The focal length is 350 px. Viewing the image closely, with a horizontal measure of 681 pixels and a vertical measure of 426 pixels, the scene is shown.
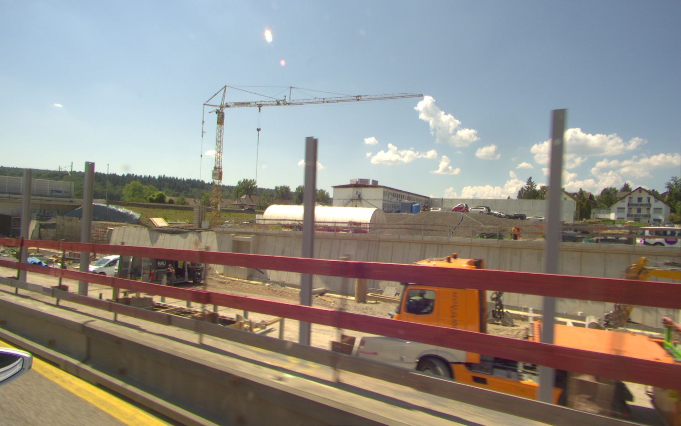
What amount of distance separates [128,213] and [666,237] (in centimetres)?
8928

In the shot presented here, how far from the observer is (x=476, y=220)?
182 ft

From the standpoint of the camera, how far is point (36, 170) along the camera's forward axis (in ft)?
51.1

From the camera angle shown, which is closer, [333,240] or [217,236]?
[333,240]

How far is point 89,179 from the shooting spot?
1299 cm

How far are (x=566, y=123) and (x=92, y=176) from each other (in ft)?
49.4

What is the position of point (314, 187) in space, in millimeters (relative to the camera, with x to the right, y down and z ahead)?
(-643, -751, 8488)

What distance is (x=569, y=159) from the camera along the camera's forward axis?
19.7ft

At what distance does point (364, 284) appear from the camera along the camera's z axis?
27970mm

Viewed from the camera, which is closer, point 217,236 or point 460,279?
point 460,279

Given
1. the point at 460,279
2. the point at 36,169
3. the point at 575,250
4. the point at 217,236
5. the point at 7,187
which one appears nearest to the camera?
the point at 460,279

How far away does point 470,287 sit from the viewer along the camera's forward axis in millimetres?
9664

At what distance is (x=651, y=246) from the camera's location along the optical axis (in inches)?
849

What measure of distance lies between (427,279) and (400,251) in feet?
65.4

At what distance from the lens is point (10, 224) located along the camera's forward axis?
2832 inches

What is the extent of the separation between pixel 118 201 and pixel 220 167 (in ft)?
114

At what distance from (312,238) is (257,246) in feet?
96.5

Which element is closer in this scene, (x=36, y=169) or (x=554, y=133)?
(x=554, y=133)

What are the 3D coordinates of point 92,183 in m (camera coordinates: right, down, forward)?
(-9.40, -1.30, 13.16)

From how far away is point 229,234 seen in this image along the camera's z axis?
3896cm

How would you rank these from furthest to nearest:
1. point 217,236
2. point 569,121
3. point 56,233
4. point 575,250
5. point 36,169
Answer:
point 56,233 → point 217,236 → point 575,250 → point 36,169 → point 569,121

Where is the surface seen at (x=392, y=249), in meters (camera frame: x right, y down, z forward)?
(4.47, 2.49, 30.41)

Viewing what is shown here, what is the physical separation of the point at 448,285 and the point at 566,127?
17.1 feet
